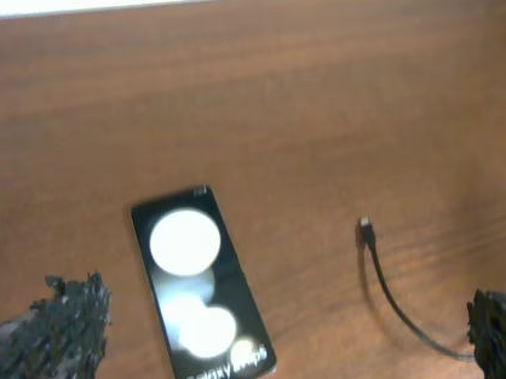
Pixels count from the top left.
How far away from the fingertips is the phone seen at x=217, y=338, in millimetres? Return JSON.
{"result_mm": 226}
